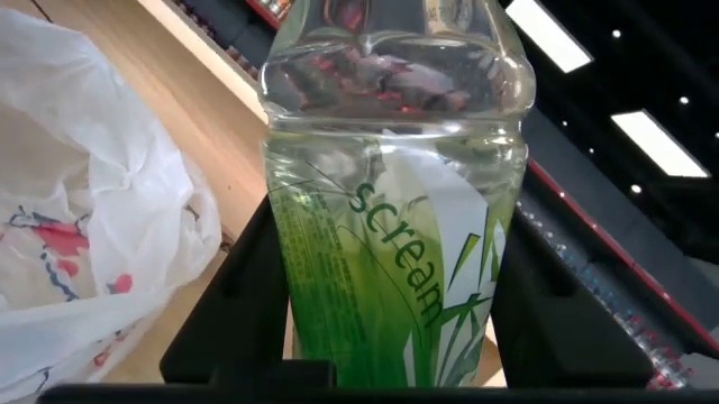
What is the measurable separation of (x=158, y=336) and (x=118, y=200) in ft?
0.40

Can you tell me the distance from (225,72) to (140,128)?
106mm

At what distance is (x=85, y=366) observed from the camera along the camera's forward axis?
7.69 inches

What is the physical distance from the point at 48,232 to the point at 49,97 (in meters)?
0.12

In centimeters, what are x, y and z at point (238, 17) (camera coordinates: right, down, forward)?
(-56.1, -86.3, 171.1)

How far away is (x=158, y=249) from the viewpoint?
287 mm

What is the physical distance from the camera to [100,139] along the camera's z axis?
327mm

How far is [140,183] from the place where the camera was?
332 mm

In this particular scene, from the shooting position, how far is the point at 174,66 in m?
0.49

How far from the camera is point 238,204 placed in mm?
505

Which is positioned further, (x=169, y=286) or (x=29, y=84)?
(x=29, y=84)

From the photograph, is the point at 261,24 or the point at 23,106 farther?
the point at 261,24

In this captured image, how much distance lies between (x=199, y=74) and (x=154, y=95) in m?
0.07

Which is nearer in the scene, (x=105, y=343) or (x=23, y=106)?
(x=105, y=343)

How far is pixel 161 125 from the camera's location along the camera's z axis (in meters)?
0.35

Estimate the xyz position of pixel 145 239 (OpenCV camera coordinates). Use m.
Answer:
(-0.173, 0.030, 0.298)

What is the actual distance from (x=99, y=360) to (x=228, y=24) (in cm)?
182.8

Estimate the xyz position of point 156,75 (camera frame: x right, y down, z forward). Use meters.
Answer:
(-0.273, -0.172, 0.496)

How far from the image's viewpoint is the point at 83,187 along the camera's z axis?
31.3cm

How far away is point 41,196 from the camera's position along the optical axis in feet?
0.96

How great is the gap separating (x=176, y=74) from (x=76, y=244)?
0.29 metres

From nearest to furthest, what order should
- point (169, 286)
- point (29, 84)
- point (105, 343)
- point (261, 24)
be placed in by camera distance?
point (105, 343)
point (169, 286)
point (29, 84)
point (261, 24)

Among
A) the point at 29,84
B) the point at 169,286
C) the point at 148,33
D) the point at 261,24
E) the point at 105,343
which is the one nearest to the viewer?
the point at 105,343
